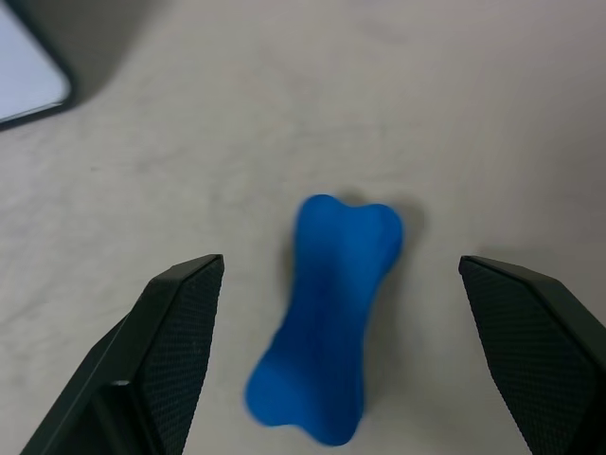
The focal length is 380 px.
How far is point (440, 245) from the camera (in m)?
0.120
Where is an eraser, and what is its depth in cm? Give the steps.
Pixel: (326, 322)
Endpoints: (296, 426), (362, 206)
Apparent size = sqrt((362 - 296)**2 + (426 - 206)**2) = 230 px
True size ~ 6.7 cm
Distance from the camera = focal length * true size / apparent size = 380 * 6.7 / 230 = 11.1 cm
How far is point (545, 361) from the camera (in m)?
0.066
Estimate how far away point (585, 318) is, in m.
0.065
